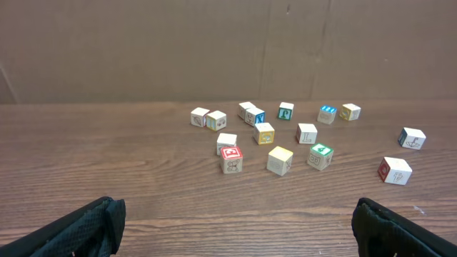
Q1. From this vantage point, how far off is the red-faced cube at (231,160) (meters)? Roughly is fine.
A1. 0.36 m

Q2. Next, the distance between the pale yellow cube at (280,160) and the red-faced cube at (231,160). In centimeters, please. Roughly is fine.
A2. 8 cm

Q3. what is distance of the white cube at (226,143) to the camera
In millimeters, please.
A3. 394 mm

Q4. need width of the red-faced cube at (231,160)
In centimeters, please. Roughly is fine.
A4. 3 cm

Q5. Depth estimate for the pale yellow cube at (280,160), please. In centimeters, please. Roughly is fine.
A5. 36 cm

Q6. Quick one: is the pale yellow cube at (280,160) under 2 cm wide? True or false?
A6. false

